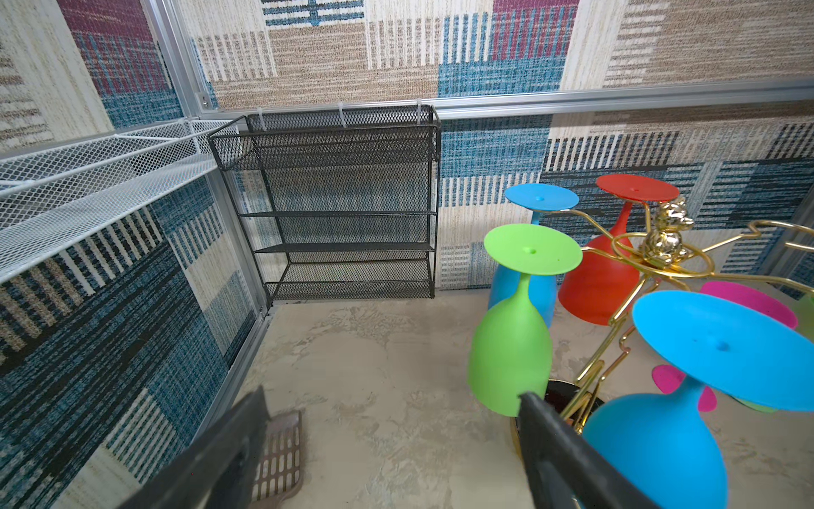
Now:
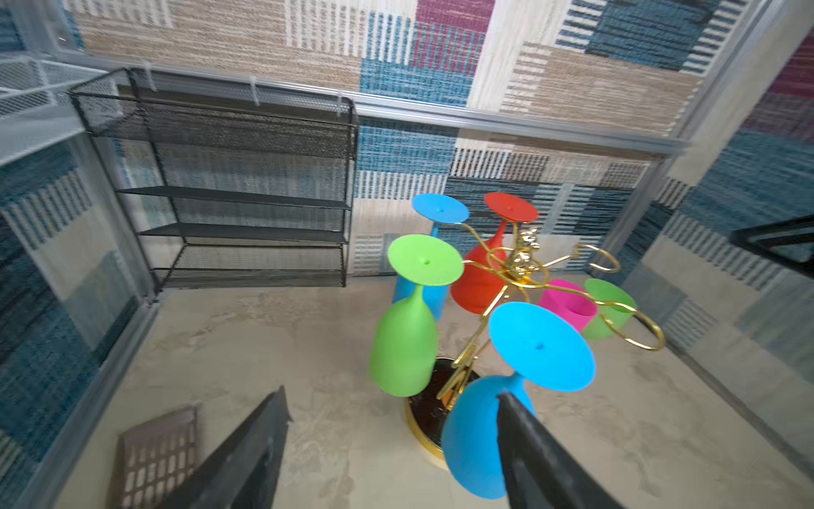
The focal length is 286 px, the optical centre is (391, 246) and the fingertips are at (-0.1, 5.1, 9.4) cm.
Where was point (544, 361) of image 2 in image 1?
[735, 366]
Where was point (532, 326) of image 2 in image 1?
[706, 319]
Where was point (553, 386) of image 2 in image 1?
[761, 400]
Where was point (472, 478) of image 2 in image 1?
out of view
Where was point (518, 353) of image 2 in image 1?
[689, 354]
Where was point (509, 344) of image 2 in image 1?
[672, 343]
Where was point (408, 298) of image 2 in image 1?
[510, 298]
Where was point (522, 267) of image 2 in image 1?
[668, 253]
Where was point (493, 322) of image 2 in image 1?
[639, 314]
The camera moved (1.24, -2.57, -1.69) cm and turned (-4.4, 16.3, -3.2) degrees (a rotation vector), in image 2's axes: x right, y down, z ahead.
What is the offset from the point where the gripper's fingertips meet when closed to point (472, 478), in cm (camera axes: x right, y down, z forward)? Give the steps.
Same point in image 1: out of view, so can't triangulate
Estimated depth ≈ 26.0 cm
Right of the camera ≈ 7.5 cm
Down from the camera ≈ 19.8 cm
Offset = (right, down, depth) - fingertips = (7.5, 19.8, 26.0) - (-0.1, 5.1, 9.4) = (7.6, 14.7, 16.6) cm
Would closing now pinch that exact spot? no
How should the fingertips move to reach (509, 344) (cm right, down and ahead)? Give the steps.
Same point in image 1: (672, 343)
Lens distortion: small
Without the rotation = (672, 343) rotated by (4.4, -16.3, 3.2) degrees = (537, 314)
Disparity in y = 314 - 344 = -30 px
Pixels from centre = 314 - 246 = 68 px
Depth = (focal length × move down - pixels from centre × move ahead) / disparity = (286 × (-2.57) - 68 × (-1.69)) / (-30) = (-735.02 - (-114.92)) / (-30) = -620.1 / (-30) = 20.7 cm
Right of the camera ≈ 8.7 cm
Down from the camera ≈ 6.7 cm
Offset = (right, down, depth) - fingertips = (8.7, 6.7, 20.7) - (-0.1, 5.1, 9.4) = (8.8, 1.6, 11.3) cm
Would closing now pinch that exact spot? no
